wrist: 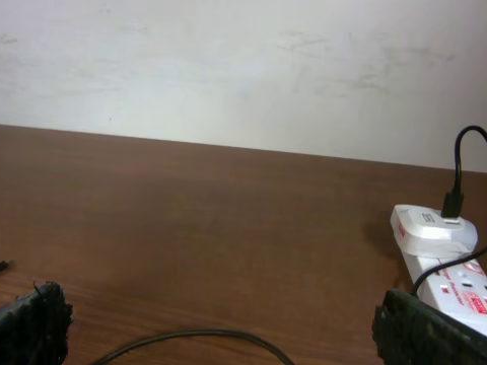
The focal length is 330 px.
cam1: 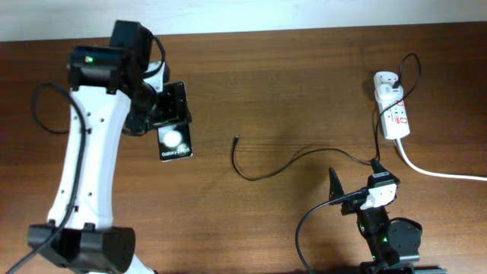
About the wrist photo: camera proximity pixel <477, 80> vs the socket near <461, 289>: The socket near <461, 289>.
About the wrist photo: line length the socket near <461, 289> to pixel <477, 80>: 38 cm.
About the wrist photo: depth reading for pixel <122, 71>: 60 cm.
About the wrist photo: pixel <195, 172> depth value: 55 cm.
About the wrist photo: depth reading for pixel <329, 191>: 51 cm.
